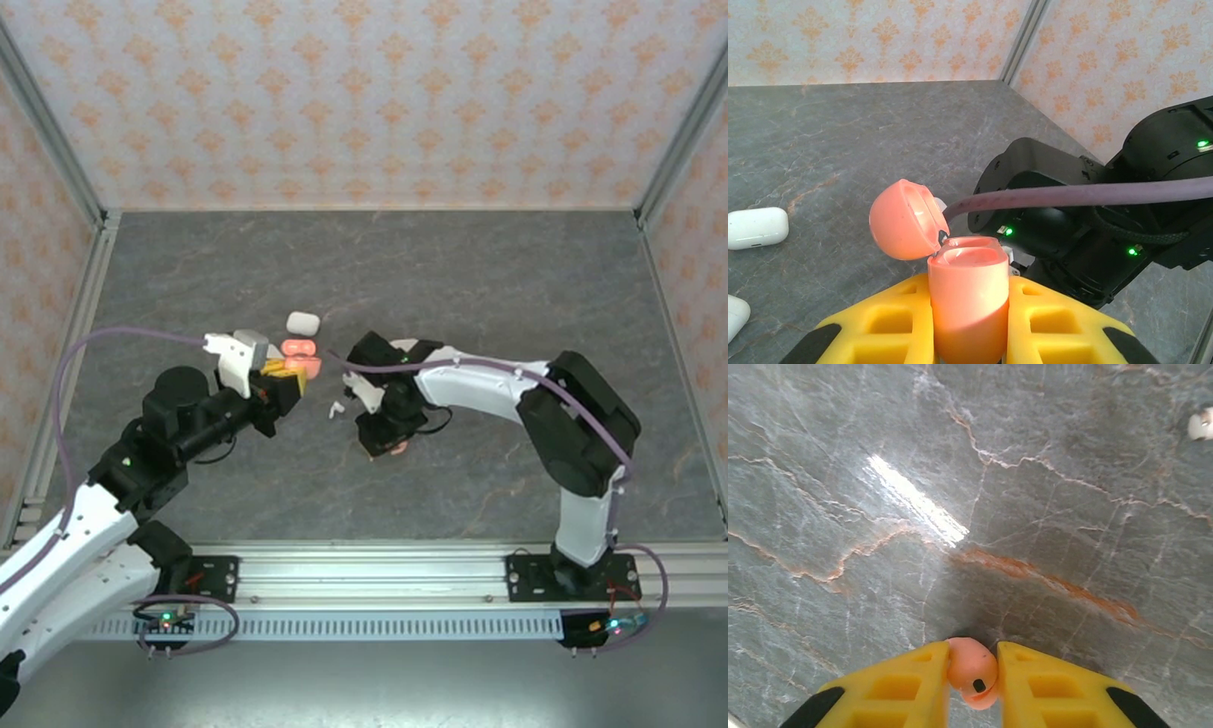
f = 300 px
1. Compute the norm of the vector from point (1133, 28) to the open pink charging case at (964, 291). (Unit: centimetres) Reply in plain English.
About 78.9 cm apart.
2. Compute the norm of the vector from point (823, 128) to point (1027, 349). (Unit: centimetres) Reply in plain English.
About 50.2 cm apart.
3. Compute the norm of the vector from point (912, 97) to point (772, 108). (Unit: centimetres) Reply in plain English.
About 26.9 cm apart.
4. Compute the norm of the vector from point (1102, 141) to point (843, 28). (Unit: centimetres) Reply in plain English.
About 64.5 cm apart.
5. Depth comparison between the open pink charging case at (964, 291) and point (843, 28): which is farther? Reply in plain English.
Point (843, 28), it's more distant.
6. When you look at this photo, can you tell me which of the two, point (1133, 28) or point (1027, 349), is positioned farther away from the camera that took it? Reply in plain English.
Farther: point (1133, 28)
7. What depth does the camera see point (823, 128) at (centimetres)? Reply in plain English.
The camera is 48.1 cm from point (823, 128).
